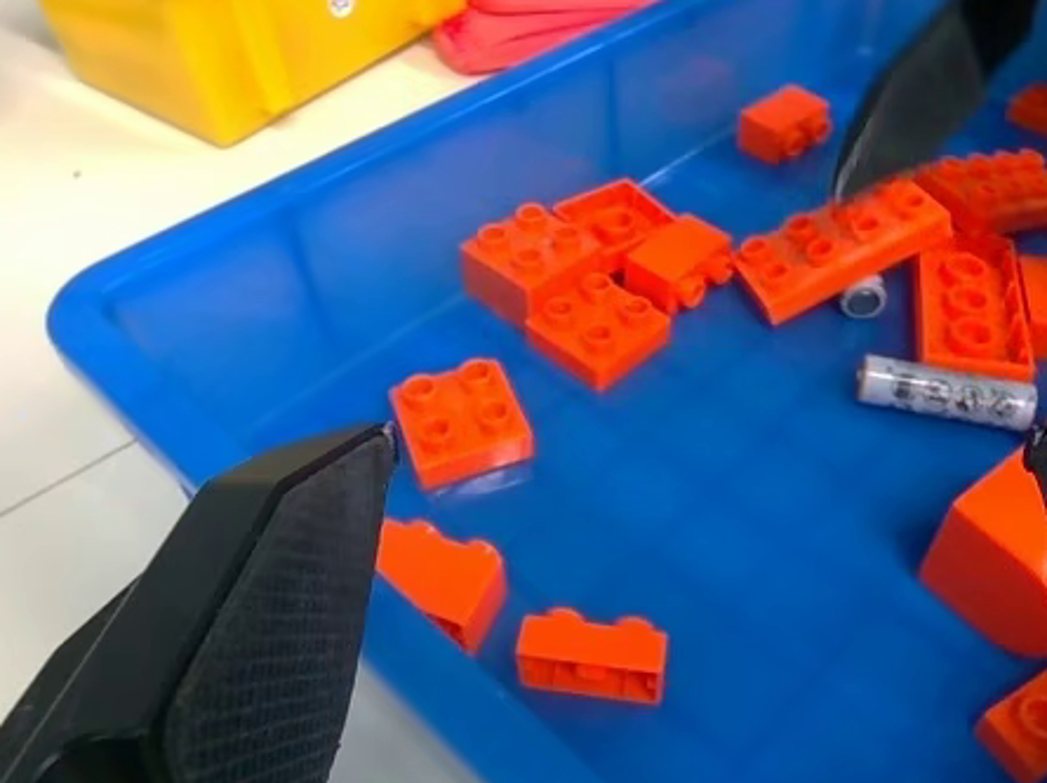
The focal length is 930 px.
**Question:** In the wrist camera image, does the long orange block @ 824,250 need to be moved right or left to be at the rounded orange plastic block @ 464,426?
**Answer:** Left.

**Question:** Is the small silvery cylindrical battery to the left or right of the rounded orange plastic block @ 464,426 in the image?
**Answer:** Right.

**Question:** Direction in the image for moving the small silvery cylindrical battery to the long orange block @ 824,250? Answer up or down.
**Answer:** Up.

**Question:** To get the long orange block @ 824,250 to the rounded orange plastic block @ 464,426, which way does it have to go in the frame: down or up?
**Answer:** Down.

